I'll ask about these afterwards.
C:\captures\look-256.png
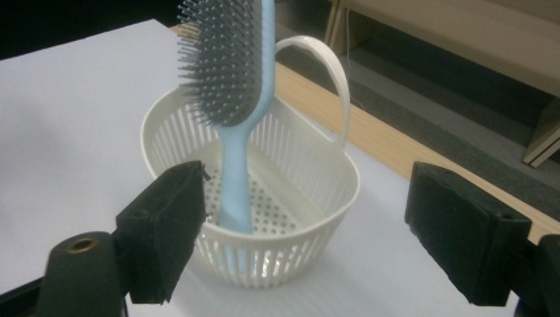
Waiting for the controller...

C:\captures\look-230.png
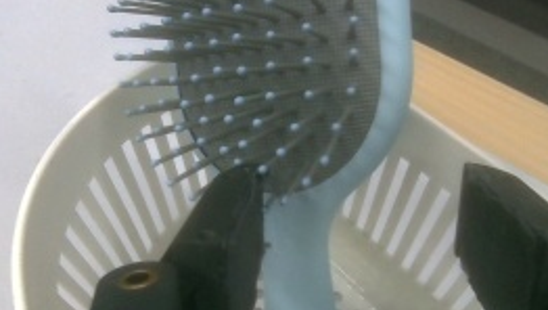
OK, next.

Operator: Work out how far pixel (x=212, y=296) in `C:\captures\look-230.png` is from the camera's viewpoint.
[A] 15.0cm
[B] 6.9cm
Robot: B
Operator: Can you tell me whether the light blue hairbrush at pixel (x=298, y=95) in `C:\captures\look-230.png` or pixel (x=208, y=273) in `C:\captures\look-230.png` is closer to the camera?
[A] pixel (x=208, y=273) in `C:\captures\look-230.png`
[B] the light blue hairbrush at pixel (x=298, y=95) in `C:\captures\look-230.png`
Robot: A
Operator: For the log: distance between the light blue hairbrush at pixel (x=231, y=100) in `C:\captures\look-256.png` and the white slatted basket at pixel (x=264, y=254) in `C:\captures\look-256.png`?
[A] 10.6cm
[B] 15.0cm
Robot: A
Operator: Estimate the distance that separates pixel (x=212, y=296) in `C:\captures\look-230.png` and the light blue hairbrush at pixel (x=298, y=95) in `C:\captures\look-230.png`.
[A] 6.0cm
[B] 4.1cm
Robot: B
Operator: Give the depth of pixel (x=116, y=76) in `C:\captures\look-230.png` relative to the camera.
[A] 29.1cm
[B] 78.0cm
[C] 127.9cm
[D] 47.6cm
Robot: A
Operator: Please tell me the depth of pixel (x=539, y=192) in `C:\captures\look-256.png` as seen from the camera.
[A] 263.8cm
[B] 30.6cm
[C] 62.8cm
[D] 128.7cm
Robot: D
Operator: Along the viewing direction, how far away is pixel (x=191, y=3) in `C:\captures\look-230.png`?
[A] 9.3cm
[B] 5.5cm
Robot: A
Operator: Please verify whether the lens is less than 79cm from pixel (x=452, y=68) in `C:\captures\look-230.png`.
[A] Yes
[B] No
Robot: A
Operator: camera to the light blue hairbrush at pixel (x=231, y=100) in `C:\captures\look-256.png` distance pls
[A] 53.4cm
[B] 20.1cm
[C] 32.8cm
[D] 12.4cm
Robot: B
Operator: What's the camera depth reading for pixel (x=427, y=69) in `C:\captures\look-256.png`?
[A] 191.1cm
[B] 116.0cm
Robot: A
